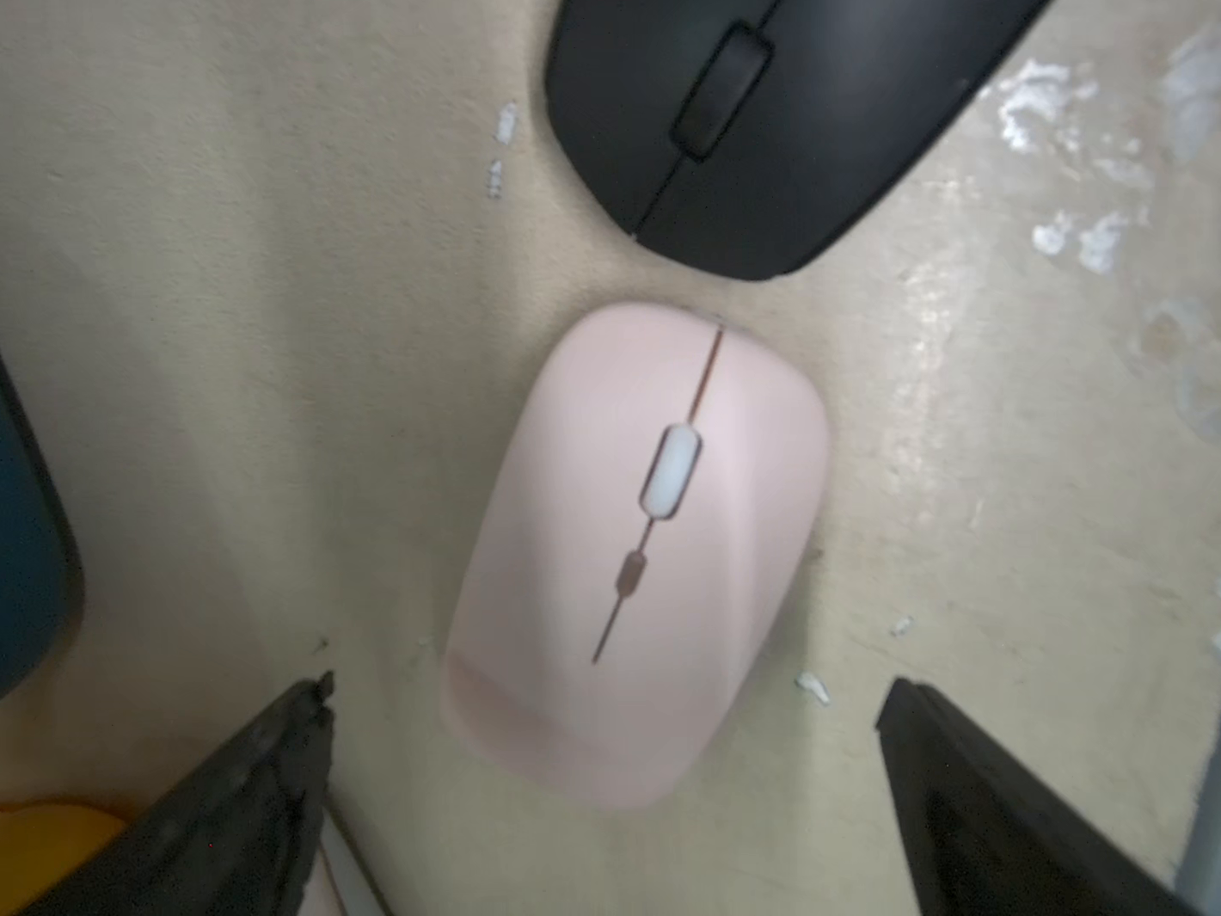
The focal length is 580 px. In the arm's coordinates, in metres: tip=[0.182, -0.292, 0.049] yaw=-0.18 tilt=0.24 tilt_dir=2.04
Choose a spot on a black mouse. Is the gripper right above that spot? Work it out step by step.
Black mouse: pixel (786, 28)
Spot straight below the gripper: (645, 591)
Gap right in the picture: about 0.020 m
Gap up in the picture: about 0.096 m
Picture right, in the arm's axes = (cos(yaw), sin(yaw)) = (cos(-0.18), sin(-0.18)) = (0.984, -0.179)
Picture up, in the arm's axes = (-sin(yaw), cos(yaw)) = (0.179, 0.984)
Move = gap right * picture right + gap up * picture up = 0.020 * (0.984, -0.179) + 0.096 * (0.179, 0.984) = (0.037, 0.091) m
New position = tip + move = (0.182, -0.292) + (0.037, 0.091) = (0.219, -0.201) m
Distance to move = sqrt(0.037^2 + 0.091^2) = 0.098 m
Lined up (within 0.02 m)? 0.098 >= 0.02, so no
